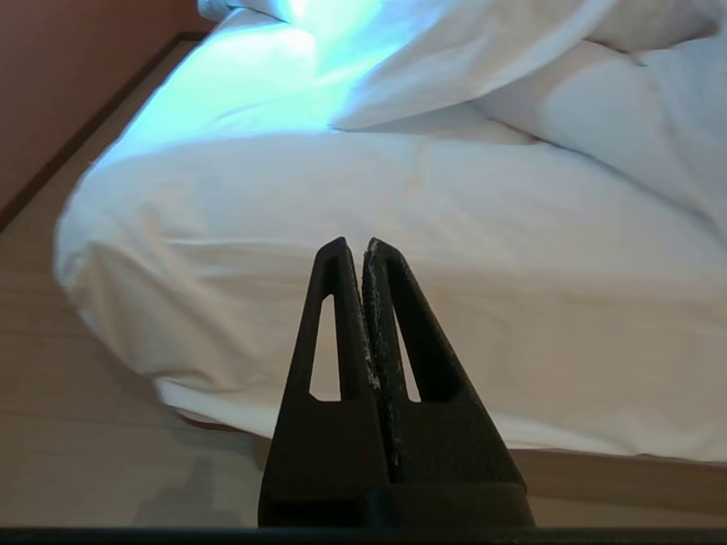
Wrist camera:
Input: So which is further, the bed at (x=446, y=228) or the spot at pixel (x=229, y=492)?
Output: spot at pixel (x=229, y=492)
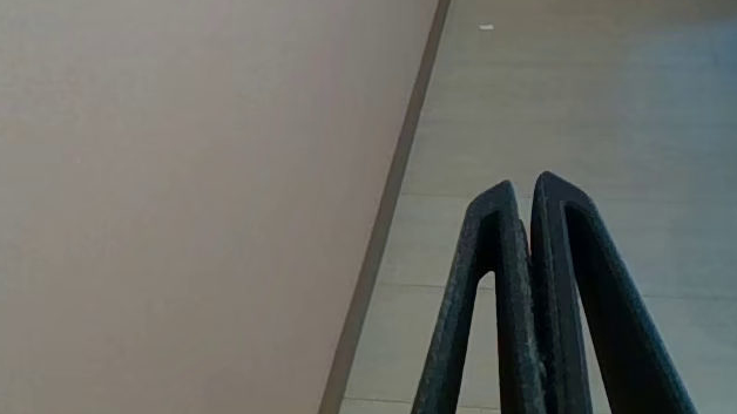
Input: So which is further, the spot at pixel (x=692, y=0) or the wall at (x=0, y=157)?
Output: spot at pixel (x=692, y=0)
